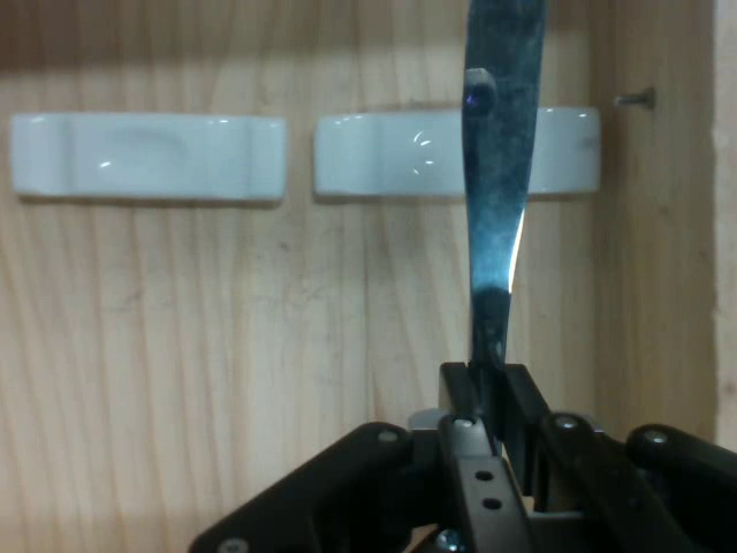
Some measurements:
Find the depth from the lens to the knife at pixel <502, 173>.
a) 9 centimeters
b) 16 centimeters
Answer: b
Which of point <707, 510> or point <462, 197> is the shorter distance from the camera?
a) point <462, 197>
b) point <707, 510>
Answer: b
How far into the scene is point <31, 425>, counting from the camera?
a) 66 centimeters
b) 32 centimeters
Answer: b
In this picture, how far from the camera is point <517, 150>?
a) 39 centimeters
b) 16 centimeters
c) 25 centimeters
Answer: b
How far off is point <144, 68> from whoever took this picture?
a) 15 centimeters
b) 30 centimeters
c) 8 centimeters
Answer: b
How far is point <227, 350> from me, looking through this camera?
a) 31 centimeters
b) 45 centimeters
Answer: a
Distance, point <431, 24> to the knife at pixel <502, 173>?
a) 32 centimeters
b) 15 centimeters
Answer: b
